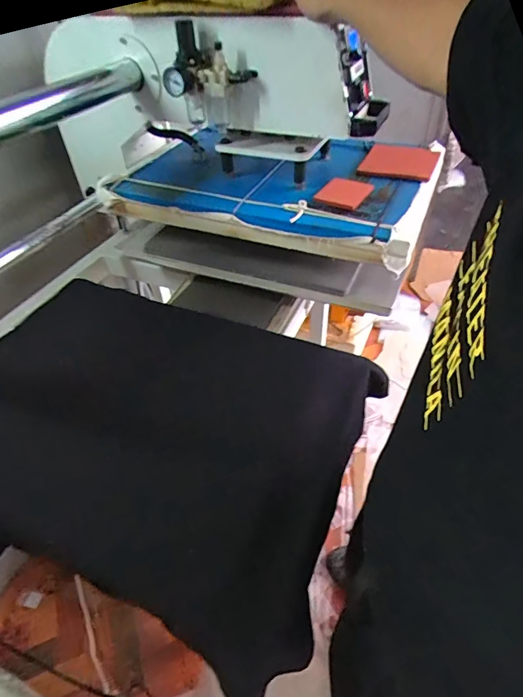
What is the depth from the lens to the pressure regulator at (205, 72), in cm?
67.2
